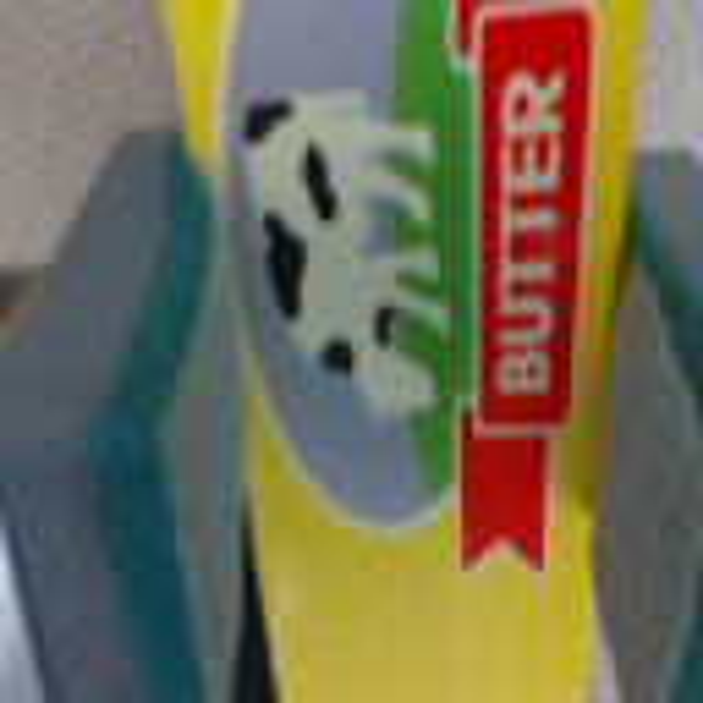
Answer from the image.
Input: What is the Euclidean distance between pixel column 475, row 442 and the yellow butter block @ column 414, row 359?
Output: 1.0 cm.
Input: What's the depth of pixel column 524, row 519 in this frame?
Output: 7.8 cm.
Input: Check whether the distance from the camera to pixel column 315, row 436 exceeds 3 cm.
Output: Yes.
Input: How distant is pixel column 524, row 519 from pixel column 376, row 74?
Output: 4.1 cm.
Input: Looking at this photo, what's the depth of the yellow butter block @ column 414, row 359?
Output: 7.2 cm.
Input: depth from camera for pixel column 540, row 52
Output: 6.1 cm.
